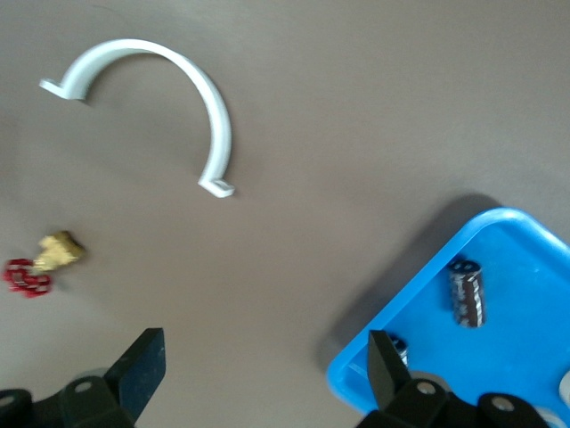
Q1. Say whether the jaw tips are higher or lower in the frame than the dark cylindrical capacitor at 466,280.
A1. The jaw tips are lower in the frame.

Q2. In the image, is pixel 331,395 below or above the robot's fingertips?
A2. Pixel 331,395 appears below the robot's fingertips in the image.

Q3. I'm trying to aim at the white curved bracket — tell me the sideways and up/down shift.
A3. Translate 0.164m to the left and 0.191m up.

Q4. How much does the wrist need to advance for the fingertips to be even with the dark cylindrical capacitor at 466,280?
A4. Looks like 0.156m.

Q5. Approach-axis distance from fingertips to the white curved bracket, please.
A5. About 0.160m.

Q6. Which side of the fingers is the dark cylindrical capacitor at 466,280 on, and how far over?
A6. 0.176m to the right or so.

